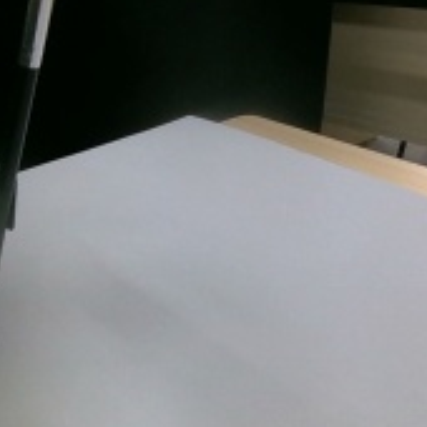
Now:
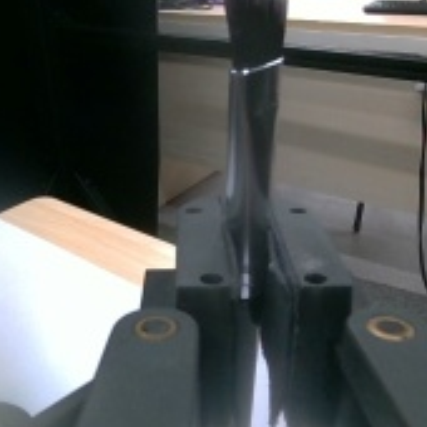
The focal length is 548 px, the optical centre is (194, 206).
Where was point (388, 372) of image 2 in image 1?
on the gripper
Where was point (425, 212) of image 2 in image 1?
out of view
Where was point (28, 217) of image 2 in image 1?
[241, 129]
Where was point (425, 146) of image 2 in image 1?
out of view
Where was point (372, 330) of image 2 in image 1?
on the gripper
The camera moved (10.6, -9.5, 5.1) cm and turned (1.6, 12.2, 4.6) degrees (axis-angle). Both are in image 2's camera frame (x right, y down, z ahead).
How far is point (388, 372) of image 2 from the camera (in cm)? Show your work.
Same point in image 1: it moves with the camera, so can't triangulate
Depth by eye ≈ 6.1 cm
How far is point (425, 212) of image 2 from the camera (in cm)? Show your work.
Same point in image 1: out of view, so can't triangulate
Depth by eye ≈ 147.4 cm
